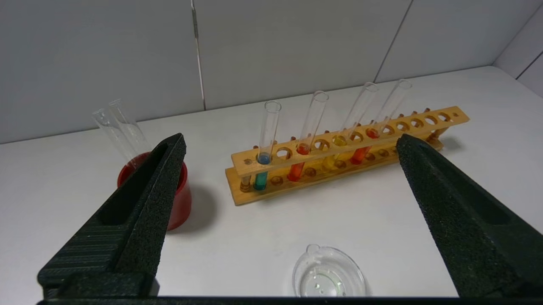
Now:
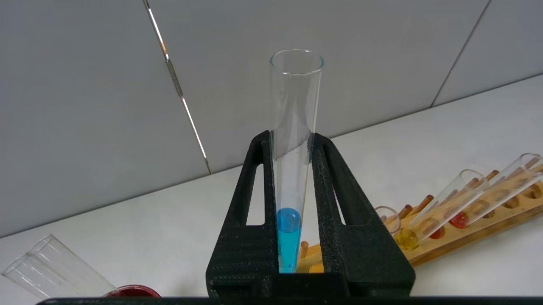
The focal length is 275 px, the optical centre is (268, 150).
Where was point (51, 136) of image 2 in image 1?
[99, 53]
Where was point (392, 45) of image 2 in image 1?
[344, 26]
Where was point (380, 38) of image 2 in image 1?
[336, 19]
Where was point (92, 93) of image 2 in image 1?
[137, 24]
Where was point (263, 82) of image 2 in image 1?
[253, 38]
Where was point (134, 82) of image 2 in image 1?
[166, 21]
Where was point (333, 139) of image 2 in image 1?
[299, 96]
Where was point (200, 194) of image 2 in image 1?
[196, 123]
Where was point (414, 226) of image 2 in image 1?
[345, 135]
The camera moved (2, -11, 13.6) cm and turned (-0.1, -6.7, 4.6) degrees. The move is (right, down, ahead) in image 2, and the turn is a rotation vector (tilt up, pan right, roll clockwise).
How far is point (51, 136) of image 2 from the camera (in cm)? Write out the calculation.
Match in image 1: (99, 53)
Lens distortion: small
Without the rotation = (99, 53) rotated by (0.1, 6.7, -4.6) degrees = (134, 70)
Disparity in x = 134 − 51 = 83 px
Pixels from centre = 134 − 268 = -134 px
Depth = (focal length × move right − pixels from centre × move ahead) ÷ disparity = (275 × 2 − (-134) × 13.6) ÷ 83 = (550 − (-1822.4)) ÷ 83 = 2372.4 ÷ 83 = 28.6 cm
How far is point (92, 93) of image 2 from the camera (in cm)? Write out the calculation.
Match in image 1: (137, 24)
Lens distortion: small
Without the rotation = (137, 24) rotated by (0.1, 6.7, -4.6) degrees = (165, 39)
Disparity in x = 165 − 92 = 73 px
Pixels from centre = 165 − 268 = -103 px
Depth = (focal length × move right − pixels from centre × move ahead) ÷ disparity = (275 × 2 − (-103) × 13.6) ÷ 73 = (550 − (-1400.8)) ÷ 73 = 1950.8 ÷ 73 = 26.7 cm
